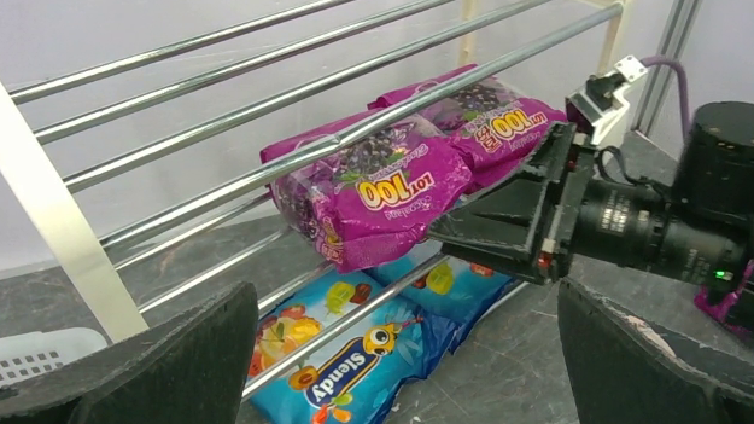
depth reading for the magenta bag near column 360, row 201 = 40.7 centimetres.
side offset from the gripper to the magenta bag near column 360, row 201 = 3.8 centimetres to the left.
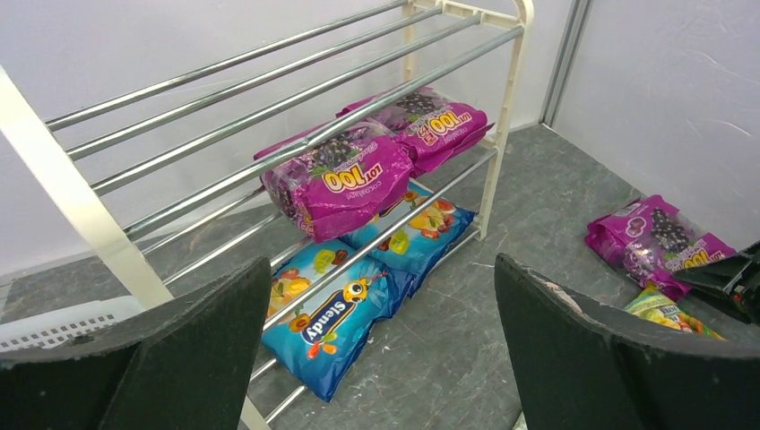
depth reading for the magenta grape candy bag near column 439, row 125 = 47.6 centimetres.
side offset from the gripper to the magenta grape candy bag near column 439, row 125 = 6.9 centimetres to the right.
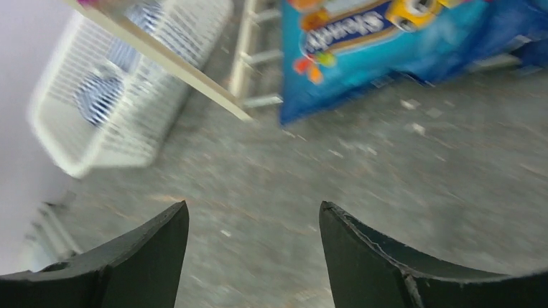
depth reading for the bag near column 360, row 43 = 24.8 centimetres.
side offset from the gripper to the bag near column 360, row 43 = 8.5 centimetres to the right.
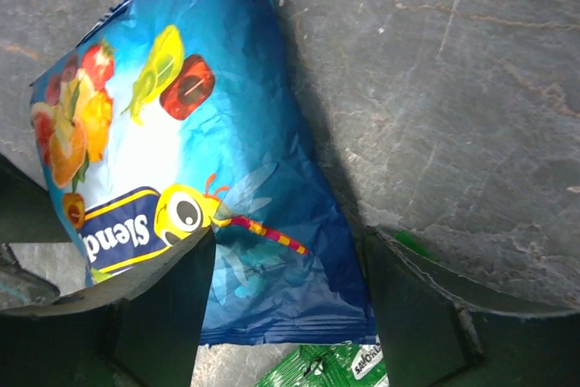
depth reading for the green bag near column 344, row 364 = 15.2 centimetres.
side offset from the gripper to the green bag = 2.5 centimetres to the right.
